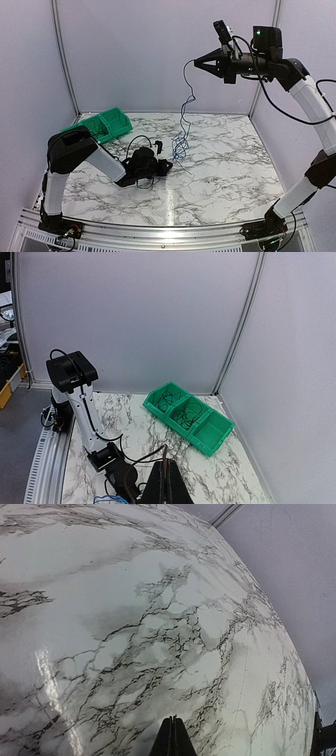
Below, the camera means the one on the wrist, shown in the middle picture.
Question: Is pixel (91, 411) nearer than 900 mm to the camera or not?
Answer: Yep.

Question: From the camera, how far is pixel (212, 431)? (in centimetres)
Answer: 75.1 cm.

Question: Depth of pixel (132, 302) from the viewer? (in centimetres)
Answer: 69.3 cm.

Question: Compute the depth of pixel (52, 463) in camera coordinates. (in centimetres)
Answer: 49.1 cm.

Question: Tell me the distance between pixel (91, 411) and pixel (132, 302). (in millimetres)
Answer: 490 mm.

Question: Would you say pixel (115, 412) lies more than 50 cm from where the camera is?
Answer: Yep.

